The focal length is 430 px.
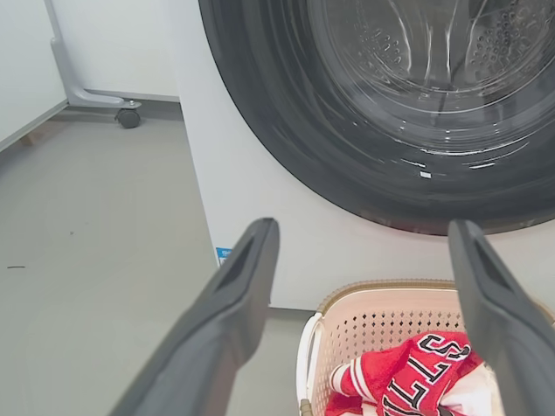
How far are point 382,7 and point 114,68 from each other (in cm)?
98.5

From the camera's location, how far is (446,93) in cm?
44.3

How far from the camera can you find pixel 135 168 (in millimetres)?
1101

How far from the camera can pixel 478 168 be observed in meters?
0.404

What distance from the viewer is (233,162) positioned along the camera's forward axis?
525mm

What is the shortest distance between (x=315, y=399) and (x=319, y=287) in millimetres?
191

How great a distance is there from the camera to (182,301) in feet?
2.398

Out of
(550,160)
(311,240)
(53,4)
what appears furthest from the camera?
(53,4)

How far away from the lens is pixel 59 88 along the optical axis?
4.059ft

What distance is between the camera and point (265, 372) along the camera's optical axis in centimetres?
60.9

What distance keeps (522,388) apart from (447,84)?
0.437 m

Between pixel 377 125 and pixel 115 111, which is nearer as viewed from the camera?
pixel 377 125

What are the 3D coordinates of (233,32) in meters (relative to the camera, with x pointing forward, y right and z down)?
(0.402, -0.041, -0.161)

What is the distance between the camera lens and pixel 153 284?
2.537ft

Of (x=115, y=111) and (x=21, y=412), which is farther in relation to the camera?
(x=115, y=111)

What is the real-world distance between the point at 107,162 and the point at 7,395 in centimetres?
60.9

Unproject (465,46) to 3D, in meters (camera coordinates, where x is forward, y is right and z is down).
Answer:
(0.413, 0.195, -0.168)

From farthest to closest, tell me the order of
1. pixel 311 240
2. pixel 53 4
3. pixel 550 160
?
1. pixel 53 4
2. pixel 311 240
3. pixel 550 160

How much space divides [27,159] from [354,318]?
3.200 ft

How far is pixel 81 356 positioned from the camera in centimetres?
67.1

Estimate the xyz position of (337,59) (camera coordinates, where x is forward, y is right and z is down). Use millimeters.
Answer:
(445, 62, -156)

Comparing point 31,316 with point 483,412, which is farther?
point 31,316

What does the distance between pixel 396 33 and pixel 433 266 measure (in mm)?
296
